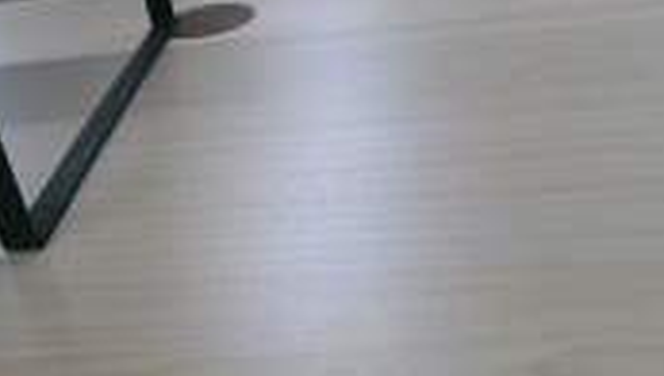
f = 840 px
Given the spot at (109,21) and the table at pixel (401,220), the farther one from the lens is the spot at (109,21).
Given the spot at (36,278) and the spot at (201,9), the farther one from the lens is the spot at (201,9).
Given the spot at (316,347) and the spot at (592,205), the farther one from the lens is the spot at (592,205).
